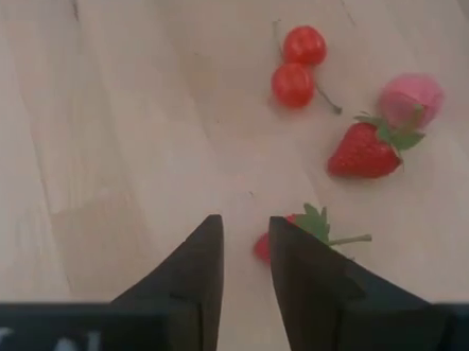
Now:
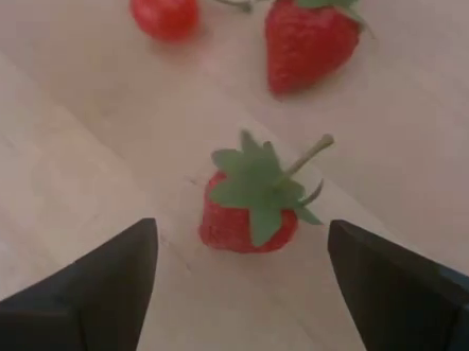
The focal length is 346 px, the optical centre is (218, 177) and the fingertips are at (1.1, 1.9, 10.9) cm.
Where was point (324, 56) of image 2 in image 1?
[371, 168]
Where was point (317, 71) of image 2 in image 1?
[363, 173]
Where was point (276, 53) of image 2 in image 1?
[346, 150]
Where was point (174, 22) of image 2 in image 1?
[295, 98]
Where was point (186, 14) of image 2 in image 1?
[304, 97]
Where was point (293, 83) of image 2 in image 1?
[344, 171]
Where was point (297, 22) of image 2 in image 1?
[368, 142]
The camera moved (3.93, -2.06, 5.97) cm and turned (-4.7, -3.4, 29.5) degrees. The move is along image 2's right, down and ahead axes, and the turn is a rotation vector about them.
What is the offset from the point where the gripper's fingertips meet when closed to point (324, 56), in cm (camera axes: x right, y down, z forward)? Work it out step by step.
Same point in image 1: (371, 168)
Lens distortion: small
Corrected for the turn = (371, 168) rotated by (4.7, 3.4, -29.5) degrees = (365, 57)
Parallax in x = 365 − 324 = 41 px
Pixels from centre = 365 − 218 = 147 px
Depth = (focal length × move right − pixels from centre × move ahead) / parallax = (346 × 3.93 − 147 × 5.97) / 41 = (1359.78 − 877.59) / 41 = 482.19 / 41 = 11.8 cm
Right of the camera = (x − centre x) × depth / focal length = (324 − 218) × 11.8 / 346 = 3.6 cm
Down from the camera = (y − centre y) × depth / focal length = (56 − 177) × 11.8 / 346 = -4.1 cm
Offset = (right, down, depth) − fingertips = (3.6, -4.1, 11.8) − (1.1, 1.9, 10.9) = (2.5, -6.0, 0.9) cm
Between the fingers? no
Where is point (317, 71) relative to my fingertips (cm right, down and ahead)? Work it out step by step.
Same point in image 1: (363, 173)
Lens distortion: small
Corrected for the turn = (363, 173) rotated by (4.7, 3.4, -29.5) degrees = (360, 66)
Parallax in x = 360 − 317 = 43 px
Pixels from centre = 360 − 218 = 142 px
Depth = (focal length × move right − pixels from centre × move ahead) / parallax = (346 × 3.93 − 142 × 5.97) / 43 = (1359.78 − 847.74) / 43 = 512.04 / 43 = 11.9 cm
Right of the camera = (x − centre x) × depth / focal length = (317 − 218) × 11.9 / 346 = 3.4 cm
Down from the camera = (y − centre y) × depth / focal length = (71 − 177) × 11.9 / 346 = -3.6 cm
Offset = (right, down, depth) − fingertips = (3.4, -3.6, 11.9) − (1.1, 1.9, 10.9) = (2.3, -5.5, 1.0) cm
Between the fingers? no
